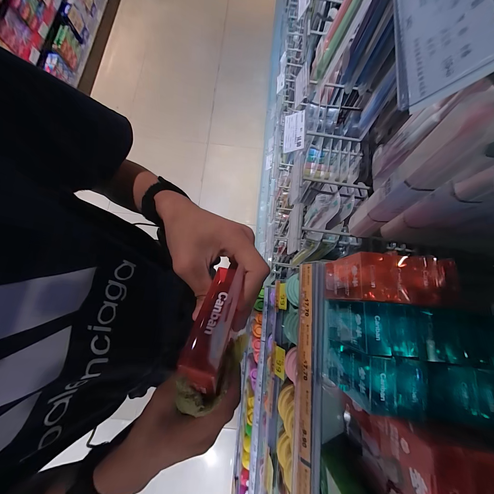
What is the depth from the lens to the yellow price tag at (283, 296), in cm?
62.7
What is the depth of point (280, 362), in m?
0.58
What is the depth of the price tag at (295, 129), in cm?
40.8
